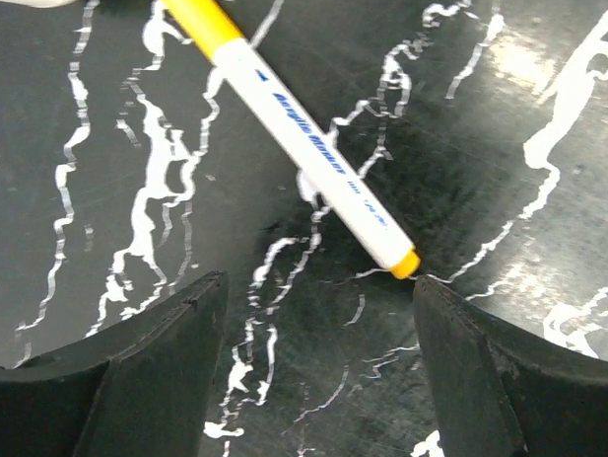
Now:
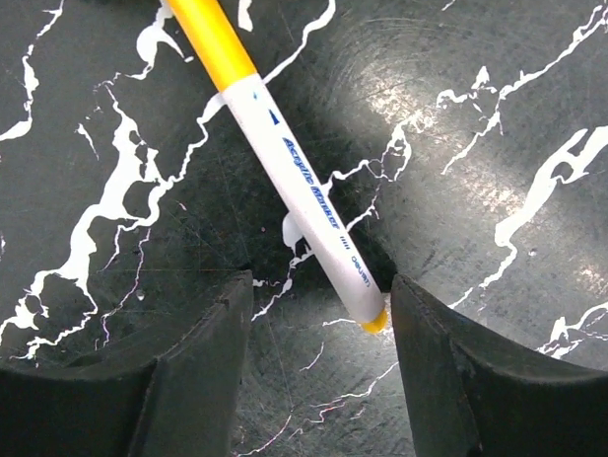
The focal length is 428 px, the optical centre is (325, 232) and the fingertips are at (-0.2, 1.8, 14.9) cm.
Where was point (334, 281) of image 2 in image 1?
[354, 232]
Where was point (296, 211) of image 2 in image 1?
[300, 165]
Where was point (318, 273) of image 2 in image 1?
[340, 225]
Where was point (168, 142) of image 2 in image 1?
[187, 121]
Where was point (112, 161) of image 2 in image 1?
[148, 147]
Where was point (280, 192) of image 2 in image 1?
[284, 149]
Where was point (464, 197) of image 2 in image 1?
[480, 120]
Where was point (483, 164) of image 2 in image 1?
[494, 78]
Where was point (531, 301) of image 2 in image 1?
[590, 228]
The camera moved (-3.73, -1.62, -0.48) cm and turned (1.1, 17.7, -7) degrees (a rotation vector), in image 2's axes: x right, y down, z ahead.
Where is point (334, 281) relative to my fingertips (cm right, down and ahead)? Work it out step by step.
Same point in image 1: (354, 232)
Lens distortion: small
Without the rotation = (354, 232) rotated by (-1.1, -17.7, 7) degrees = (219, 236)
Disparity in x = 219 - 334 = -115 px
Pixels from centre = 219 - 325 = -106 px
Depth = (focal length × move right - pixels from centre × move ahead) / disparity = (428 × (-3.73) - (-106) × (-0.48)) / (-115) = (-1596.44 - 50.88) / (-115) = -1647.32 / (-115) = 14.3 cm
Right of the camera = (x - centre x) × depth / focal length = (334 - 325) × 14.3 / 428 = 0.3 cm
Down from the camera = (y - centre y) × depth / focal length = (281 - 232) × 14.3 / 428 = 1.6 cm
From the fingertips = (right, down, depth) - fingertips = (0.3, 1.6, 14.3) - (-0.2, 1.8, 14.9) = (0.5, -0.2, -0.6) cm
Would the fingertips close on that exact spot? yes
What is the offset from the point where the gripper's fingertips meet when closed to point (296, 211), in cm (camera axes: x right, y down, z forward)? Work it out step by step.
Same point in image 1: (300, 165)
Lens distortion: small
Without the rotation = (300, 165) rotated by (-1.1, -17.7, 7) degrees = (170, 158)
Disparity in x = 170 - 296 = -126 px
Pixels from centre = 170 - 325 = -155 px
Depth = (focal length × move right - pixels from centre × move ahead) / disparity = (428 × (-3.73) - (-155) × (-0.48)) / (-126) = (-1596.44 - 74.4) / (-126) = -1670.84 / (-126) = 13.3 cm
Right of the camera = (x - centre x) × depth / focal length = (296 - 325) × 13.3 / 428 = -0.9 cm
Down from the camera = (y - centre y) × depth / focal length = (211 - 232) × 13.3 / 428 = -0.7 cm
From the fingertips = (right, down, depth) - fingertips = (-0.9, -0.7, 13.3) - (-0.2, 1.8, 14.9) = (-0.7, -2.5, -1.6) cm
Would the fingertips close on that exact spot? no
